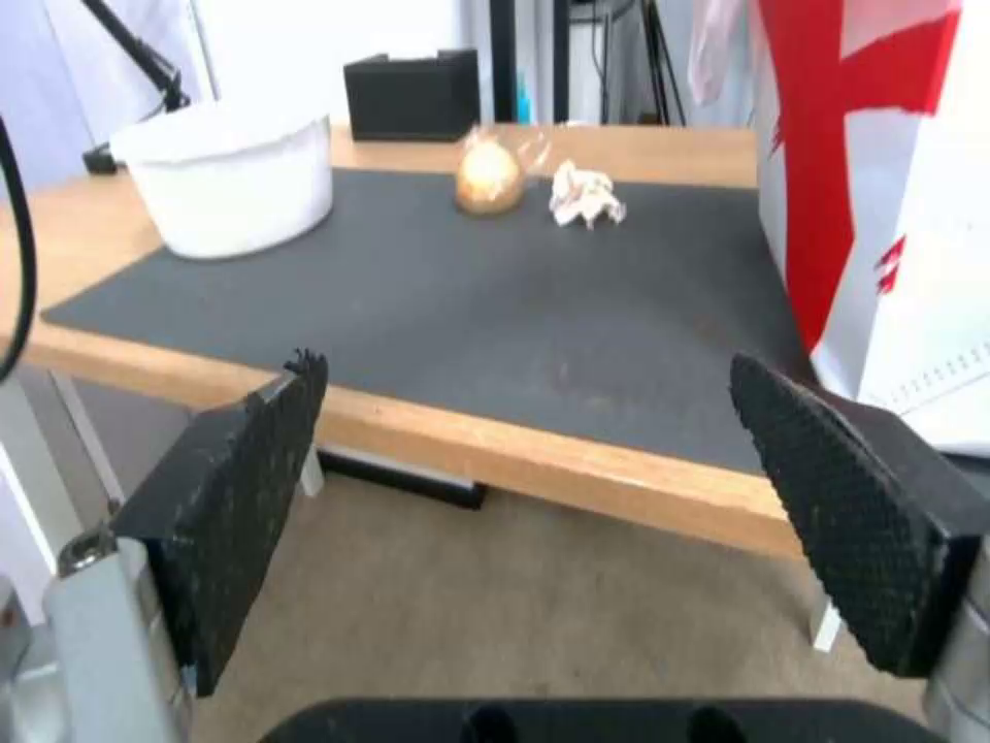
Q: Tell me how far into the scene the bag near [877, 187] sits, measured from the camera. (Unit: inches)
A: Around 9.7 in.
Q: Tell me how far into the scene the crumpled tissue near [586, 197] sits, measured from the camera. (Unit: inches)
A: Around 20.7 in.
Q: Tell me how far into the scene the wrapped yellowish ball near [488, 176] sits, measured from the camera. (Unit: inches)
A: Around 21.6 in.
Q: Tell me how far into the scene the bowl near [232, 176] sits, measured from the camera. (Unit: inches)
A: Around 19.2 in.
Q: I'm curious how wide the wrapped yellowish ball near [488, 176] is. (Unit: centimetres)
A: Around 7.5 cm.
